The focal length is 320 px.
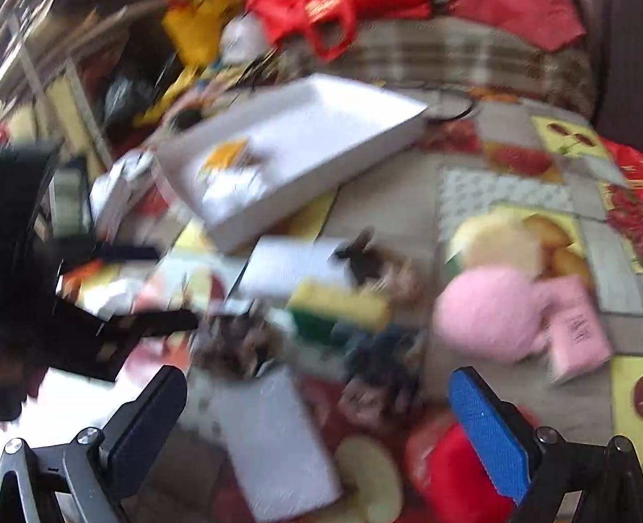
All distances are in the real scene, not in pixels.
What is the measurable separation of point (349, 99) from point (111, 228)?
1.284 feet

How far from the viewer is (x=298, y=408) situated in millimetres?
170

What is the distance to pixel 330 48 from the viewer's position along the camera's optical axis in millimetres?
598

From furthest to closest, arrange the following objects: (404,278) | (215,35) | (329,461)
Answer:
(215,35), (404,278), (329,461)

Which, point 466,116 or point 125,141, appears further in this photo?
point 125,141

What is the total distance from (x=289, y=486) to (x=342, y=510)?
3.7 centimetres

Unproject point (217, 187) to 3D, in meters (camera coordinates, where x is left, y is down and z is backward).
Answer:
(0.106, -0.077, -0.306)

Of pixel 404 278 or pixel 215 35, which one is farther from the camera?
pixel 215 35

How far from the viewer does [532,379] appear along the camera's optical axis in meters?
0.169

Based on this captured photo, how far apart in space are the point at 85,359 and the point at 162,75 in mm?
1031

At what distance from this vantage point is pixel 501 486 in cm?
5.9

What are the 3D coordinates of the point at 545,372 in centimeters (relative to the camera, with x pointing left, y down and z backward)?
(-15.7, 7.5, -16.9)

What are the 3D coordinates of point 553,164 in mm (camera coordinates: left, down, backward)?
(-294, -127, -307)

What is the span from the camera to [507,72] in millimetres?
473

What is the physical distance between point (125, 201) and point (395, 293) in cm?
40.1

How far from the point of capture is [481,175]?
1.020 feet

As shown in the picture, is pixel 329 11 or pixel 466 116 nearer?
pixel 466 116

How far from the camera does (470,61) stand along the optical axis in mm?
507

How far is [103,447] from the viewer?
5.8 cm

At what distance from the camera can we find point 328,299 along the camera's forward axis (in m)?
0.195

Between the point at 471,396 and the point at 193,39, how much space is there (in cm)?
104.9

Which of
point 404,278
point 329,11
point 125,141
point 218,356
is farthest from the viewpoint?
point 125,141

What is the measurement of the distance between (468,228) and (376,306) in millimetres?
83
